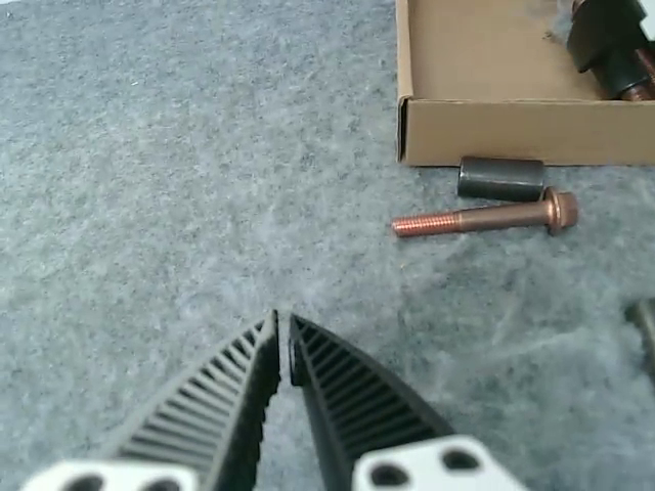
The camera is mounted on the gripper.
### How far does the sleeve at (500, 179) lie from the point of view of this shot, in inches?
8.1 in

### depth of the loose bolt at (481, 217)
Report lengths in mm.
201 mm

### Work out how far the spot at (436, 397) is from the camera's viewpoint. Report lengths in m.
0.177 m

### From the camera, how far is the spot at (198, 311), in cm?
20.4 cm

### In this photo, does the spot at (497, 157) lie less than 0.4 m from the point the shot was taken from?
Yes

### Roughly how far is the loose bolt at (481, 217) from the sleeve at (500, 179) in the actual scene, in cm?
2.0 cm

